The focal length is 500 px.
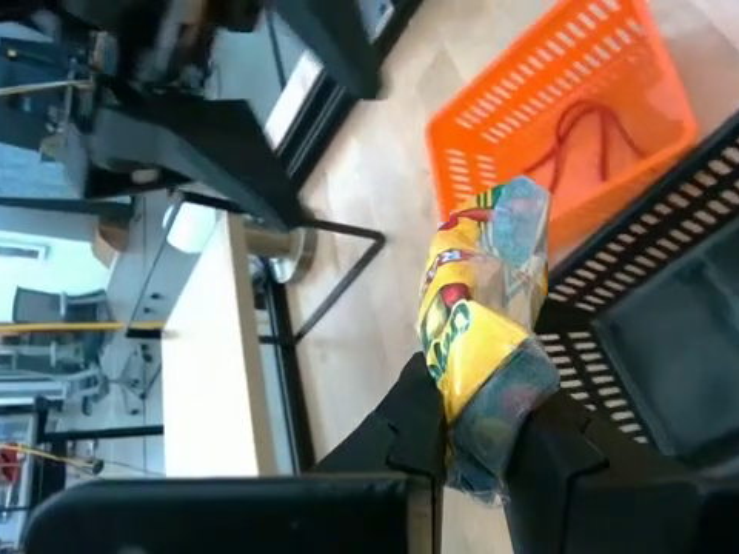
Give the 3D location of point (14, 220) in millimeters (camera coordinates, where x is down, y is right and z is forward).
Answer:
(-446, -2802, 4215)

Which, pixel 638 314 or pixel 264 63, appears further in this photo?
pixel 264 63

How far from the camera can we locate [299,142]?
62.3 centimetres

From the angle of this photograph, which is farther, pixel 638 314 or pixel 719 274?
pixel 638 314

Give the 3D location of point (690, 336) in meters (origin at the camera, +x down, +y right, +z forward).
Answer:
(0.029, 0.159, 0.231)

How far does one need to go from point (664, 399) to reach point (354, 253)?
33.1 centimetres

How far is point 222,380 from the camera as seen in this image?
35.2cm

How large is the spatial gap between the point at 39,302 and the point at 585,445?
16.551 feet

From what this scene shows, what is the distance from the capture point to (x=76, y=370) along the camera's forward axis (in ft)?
14.489

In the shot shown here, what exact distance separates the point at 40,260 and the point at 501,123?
16.293ft

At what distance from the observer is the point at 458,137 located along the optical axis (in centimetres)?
34.1

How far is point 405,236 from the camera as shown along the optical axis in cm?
44.3

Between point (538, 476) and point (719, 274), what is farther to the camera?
point (719, 274)

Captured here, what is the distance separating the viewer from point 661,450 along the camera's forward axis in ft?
0.777

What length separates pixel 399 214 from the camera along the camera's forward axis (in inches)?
17.94

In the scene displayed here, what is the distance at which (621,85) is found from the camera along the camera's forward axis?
27.8 cm

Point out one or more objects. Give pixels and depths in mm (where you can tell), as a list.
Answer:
- crayon pack [482,408]: 77 mm
- red rubber band [602,150]

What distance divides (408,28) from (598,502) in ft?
1.633
